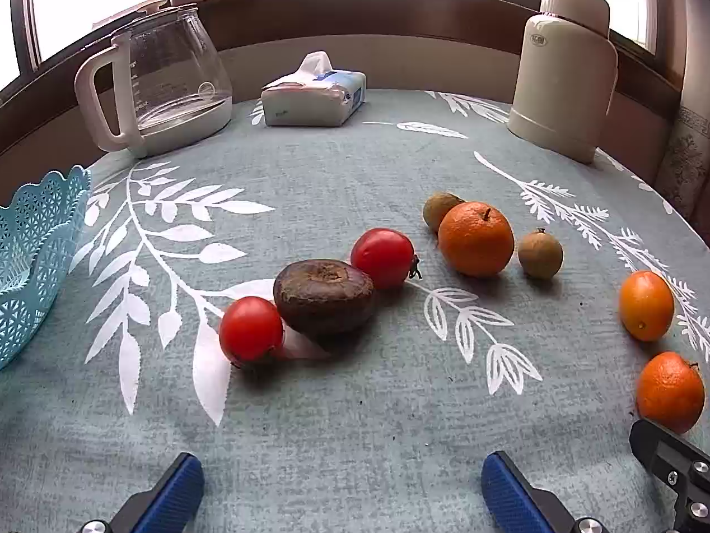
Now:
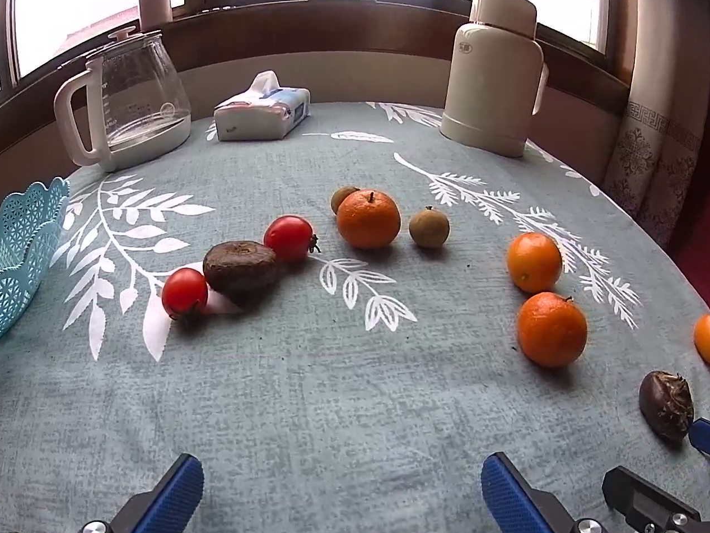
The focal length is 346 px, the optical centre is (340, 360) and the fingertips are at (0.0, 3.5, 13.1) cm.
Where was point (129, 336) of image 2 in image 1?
[174, 384]
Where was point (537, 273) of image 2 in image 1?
[655, 322]
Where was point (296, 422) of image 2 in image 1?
[420, 526]
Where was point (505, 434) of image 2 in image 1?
[630, 521]
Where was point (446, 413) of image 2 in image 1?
[579, 503]
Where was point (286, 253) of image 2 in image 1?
[383, 278]
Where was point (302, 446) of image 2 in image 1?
out of view
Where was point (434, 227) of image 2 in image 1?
[548, 255]
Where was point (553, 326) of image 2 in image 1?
[681, 398]
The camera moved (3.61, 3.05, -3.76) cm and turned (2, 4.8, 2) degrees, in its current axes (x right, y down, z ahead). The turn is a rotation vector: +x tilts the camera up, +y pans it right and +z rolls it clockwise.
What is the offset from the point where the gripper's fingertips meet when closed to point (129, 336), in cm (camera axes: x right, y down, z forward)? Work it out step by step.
Same point in image 1: (174, 384)
Lens distortion: too large to triangulate
Estimated depth ≈ 16.4 cm
Right of the camera ≈ -11.7 cm
Down from the camera ≈ -1.3 cm
From the fingertips = (right, down, depth) - fingertips = (-11.7, -1.3, 16.4) - (0.0, 3.5, 13.1) = (-11.7, -4.8, 3.3) cm
Between the fingers? no
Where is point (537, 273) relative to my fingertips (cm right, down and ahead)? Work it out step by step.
Same point in image 1: (655, 322)
Lens distortion: too large to triangulate
Estimated depth ≈ 17.4 cm
Right of the camera ≈ 11.5 cm
Down from the camera ≈ -5.1 cm
From the fingertips = (right, down, depth) - fingertips = (11.5, -5.1, 17.4) - (0.0, 3.5, 13.1) = (11.5, -8.6, 4.3) cm
Between the fingers? no
